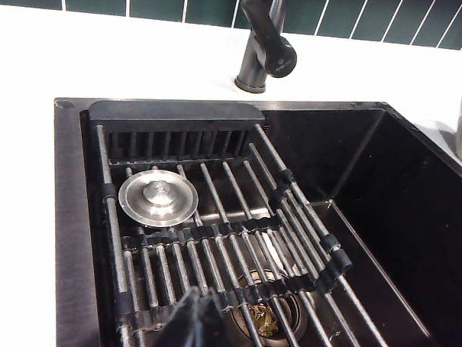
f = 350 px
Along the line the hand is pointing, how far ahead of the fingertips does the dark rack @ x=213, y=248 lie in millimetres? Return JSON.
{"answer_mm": 219}
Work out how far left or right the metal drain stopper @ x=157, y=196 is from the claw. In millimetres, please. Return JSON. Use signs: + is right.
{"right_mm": -78}
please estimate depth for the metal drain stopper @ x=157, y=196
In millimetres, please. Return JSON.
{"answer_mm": 377}
